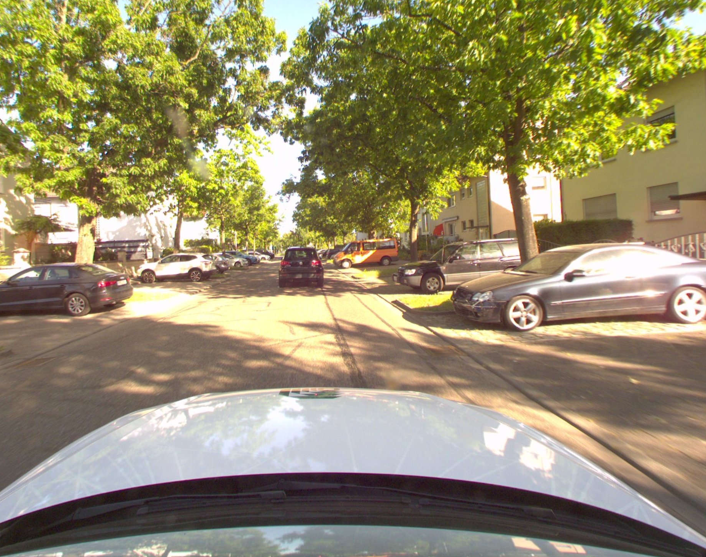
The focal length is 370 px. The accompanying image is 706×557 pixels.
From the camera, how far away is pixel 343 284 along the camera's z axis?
1534 centimetres

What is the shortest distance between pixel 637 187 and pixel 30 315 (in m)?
22.3

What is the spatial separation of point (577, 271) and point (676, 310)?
1.81 m

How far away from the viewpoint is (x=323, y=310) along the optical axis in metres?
9.19

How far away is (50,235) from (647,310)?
22323 mm

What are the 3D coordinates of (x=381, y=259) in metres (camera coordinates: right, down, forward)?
(1.94, -1.41, 27.96)

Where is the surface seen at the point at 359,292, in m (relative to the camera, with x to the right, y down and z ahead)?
(0.13, 0.44, 12.94)

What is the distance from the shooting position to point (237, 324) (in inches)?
291

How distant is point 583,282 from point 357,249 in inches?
905

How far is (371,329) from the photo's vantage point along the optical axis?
23.3 ft

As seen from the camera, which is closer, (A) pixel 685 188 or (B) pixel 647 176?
(A) pixel 685 188

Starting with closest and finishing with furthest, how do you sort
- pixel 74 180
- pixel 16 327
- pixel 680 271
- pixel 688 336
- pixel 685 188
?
pixel 688 336 → pixel 680 271 → pixel 16 327 → pixel 74 180 → pixel 685 188

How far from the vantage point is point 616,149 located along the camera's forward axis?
9670mm

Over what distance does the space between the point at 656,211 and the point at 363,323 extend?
49.4 ft

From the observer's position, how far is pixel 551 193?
1148 inches

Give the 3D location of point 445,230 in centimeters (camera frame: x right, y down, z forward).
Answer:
(873, -469, 3738)

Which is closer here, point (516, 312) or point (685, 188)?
point (516, 312)

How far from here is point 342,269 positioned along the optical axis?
25512mm

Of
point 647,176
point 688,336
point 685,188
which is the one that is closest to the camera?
point 688,336

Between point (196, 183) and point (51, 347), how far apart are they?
1744 centimetres

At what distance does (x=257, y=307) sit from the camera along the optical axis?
957 cm

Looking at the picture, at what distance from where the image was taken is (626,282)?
6935 mm

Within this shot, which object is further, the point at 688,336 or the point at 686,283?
the point at 686,283
